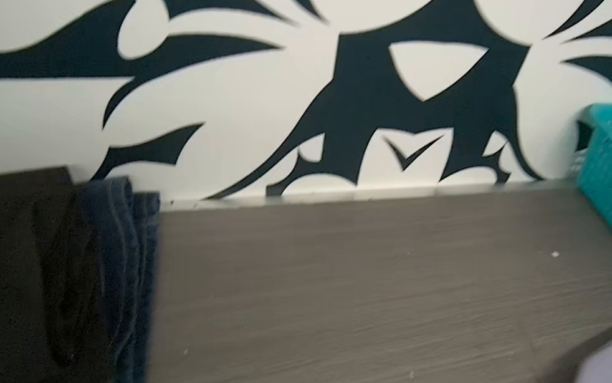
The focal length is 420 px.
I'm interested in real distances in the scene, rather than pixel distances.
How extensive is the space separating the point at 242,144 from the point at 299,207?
93 mm

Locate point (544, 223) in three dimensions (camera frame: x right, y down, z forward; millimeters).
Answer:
(325, 41, 540)

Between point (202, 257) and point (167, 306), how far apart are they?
0.06 metres

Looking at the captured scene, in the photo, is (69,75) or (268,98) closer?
(69,75)

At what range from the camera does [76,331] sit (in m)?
0.30

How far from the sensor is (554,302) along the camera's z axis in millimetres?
448

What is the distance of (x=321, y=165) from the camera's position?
525 mm

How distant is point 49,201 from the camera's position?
0.35m

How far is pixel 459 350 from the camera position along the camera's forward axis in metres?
0.39

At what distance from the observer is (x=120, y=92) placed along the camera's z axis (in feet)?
1.37

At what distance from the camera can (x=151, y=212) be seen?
44.6 cm

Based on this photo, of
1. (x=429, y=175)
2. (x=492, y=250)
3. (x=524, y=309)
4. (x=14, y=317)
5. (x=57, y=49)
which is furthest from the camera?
(x=429, y=175)

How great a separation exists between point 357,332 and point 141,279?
0.21m

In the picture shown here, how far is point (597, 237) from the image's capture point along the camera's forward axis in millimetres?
534

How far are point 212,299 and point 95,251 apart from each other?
0.348 feet

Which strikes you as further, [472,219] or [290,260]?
[472,219]

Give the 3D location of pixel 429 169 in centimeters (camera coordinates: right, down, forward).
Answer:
(17.2, -2.6, 56.9)

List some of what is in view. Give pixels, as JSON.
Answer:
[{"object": "folded denim skirt", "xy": [117, 330]}]
